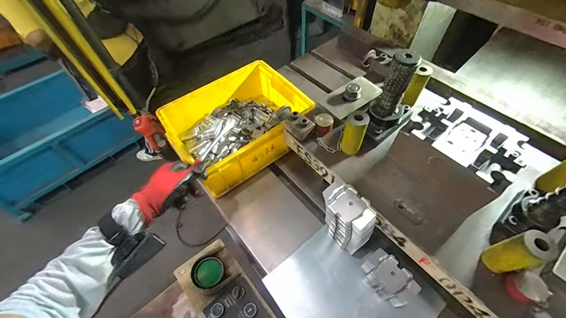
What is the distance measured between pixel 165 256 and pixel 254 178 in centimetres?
118.5

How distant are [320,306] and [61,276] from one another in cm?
43.5

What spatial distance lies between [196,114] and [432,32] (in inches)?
34.12

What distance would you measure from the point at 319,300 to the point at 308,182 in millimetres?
265

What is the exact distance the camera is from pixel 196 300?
618 millimetres

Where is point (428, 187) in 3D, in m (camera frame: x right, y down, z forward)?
(0.282, 0.055, 0.481)

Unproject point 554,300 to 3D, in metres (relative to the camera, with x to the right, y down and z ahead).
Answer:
(0.425, 0.222, 0.390)

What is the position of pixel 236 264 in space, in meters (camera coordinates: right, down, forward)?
(-0.125, 0.282, 0.666)

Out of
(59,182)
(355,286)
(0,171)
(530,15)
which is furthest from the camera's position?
(59,182)

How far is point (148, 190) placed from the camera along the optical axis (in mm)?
417

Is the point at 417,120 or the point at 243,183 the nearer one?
the point at 417,120

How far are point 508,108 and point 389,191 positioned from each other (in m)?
0.479

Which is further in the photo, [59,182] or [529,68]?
[59,182]

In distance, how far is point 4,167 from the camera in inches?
58.87

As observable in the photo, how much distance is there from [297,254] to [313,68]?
0.677m

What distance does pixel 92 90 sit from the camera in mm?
1654

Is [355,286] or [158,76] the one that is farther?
[158,76]

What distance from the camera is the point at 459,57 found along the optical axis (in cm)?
145.4

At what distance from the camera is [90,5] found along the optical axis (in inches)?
51.90

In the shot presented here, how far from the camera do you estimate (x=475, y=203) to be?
17.23 inches

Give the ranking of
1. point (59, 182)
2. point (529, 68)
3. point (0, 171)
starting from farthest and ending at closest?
point (59, 182) → point (0, 171) → point (529, 68)

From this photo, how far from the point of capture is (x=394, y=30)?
869 millimetres

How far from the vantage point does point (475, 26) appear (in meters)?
1.359
